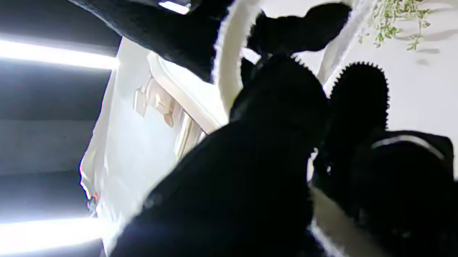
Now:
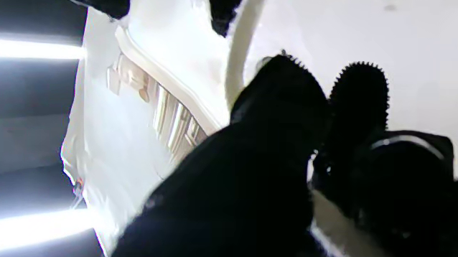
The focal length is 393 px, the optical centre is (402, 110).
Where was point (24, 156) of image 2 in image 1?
[40, 159]
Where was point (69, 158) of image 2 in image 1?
[88, 172]
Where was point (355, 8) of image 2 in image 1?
[387, 58]
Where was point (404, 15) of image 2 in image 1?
[436, 69]
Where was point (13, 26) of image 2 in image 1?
[46, 33]
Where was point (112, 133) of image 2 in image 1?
[133, 154]
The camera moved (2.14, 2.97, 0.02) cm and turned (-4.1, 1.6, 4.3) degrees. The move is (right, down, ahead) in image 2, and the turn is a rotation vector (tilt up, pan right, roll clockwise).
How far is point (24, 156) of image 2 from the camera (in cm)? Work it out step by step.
Match in image 1: (40, 159)
Lens distortion: too large to triangulate
Estimated depth ≈ 279.1 cm
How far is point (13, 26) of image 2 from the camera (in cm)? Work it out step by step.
Match in image 1: (46, 33)
Lens distortion: too large to triangulate
Estimated depth ≈ 278.1 cm
